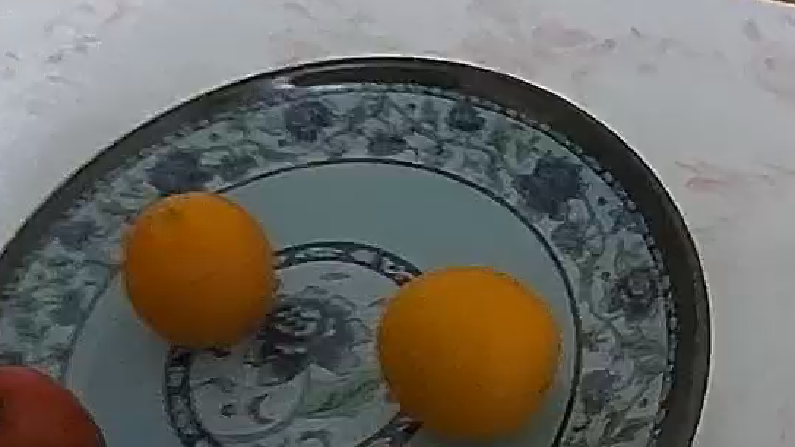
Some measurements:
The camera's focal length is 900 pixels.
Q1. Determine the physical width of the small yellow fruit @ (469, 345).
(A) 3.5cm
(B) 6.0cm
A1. (A) 3.5cm

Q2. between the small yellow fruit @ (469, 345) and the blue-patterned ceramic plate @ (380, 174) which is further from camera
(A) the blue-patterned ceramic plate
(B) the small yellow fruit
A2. (A) the blue-patterned ceramic plate

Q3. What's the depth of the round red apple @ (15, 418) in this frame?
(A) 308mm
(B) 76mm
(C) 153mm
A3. (C) 153mm

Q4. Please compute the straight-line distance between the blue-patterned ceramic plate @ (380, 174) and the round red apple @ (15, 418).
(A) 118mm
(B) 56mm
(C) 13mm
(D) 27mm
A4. (A) 118mm

